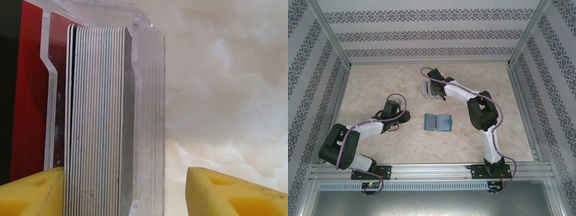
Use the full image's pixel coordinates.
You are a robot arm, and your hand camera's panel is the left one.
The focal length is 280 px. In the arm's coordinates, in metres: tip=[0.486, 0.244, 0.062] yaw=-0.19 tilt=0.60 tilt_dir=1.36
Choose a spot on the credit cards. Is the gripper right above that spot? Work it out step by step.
Credit cards: at (1, 95)
Spot straight below the gripper: (129, 180)
Gap right in the image ≈ -0.041 m
Gap up in the image ≈ 0.029 m
Image right, in the arm's axes = (cos(yaw), sin(yaw)) = (cos(-0.19), sin(-0.19)) = (0.982, -0.189)
Image up, in the arm's axes = (-sin(yaw), cos(yaw)) = (0.189, 0.982)
Move = gap right × image right + gap up × image up = -0.041 × (0.982, -0.189) + 0.029 × (0.189, 0.982) = (-0.035, 0.036) m
Target = tip + move = (0.486, 0.244) + (-0.035, 0.036) = (0.451, 0.280) m
Distance to move = √((-0.035)² + 0.036²) = 0.050 m
Lined up (within 0.02 m)? 0.050 ≥ 0.02, so no
